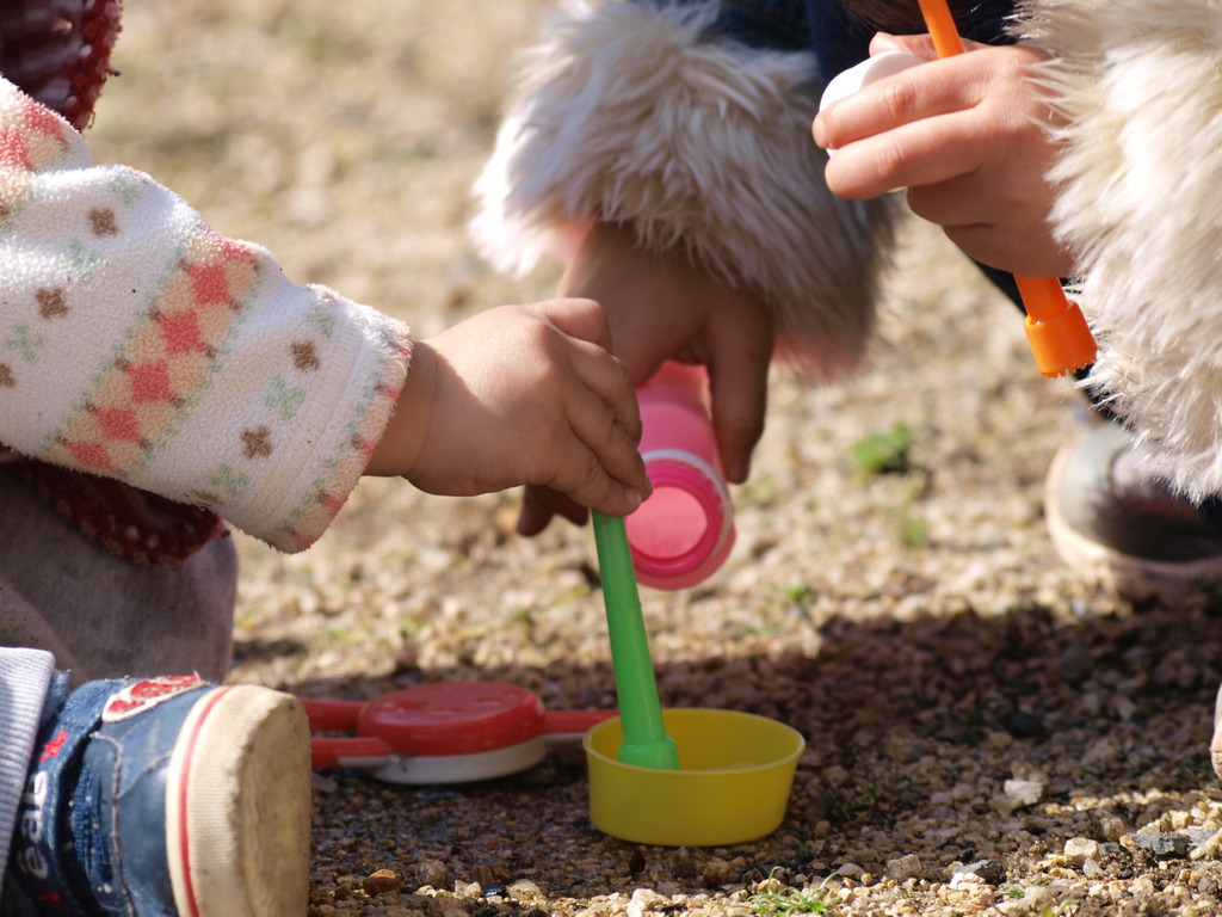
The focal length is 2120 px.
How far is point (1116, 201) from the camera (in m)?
0.638
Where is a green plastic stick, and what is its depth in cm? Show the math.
Pixel: (631, 654)
Edges: (603, 515), (652, 767)
Size in pixels = √((652 - 603)² + (767 - 515)²) = 257 px
Real size ≈ 8.6 cm
Distance from the camera = focal length · real size / size in pixels = 2120 · 8.6 / 257 = 70.9 cm
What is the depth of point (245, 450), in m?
0.643
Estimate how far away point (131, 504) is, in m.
0.735
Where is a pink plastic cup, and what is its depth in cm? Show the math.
Pixel: (678, 482)
Edges: (678, 363), (680, 589)
Size in pixels = √((680 - 678)² + (589 - 363)²) = 226 px
Real size ≈ 8.5 cm
Distance from the camera = focal length · real size / size in pixels = 2120 · 8.5 / 226 = 79.7 cm
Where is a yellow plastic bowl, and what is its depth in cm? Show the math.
Pixel: (703, 782)
Edges: (591, 795), (796, 765)
Size in pixels = √((796 - 591)² + (795 - 765)²) = 207 px
Real size ≈ 6.7 cm
Distance from the camera = focal length · real size / size in pixels = 2120 · 6.7 / 207 = 68.6 cm
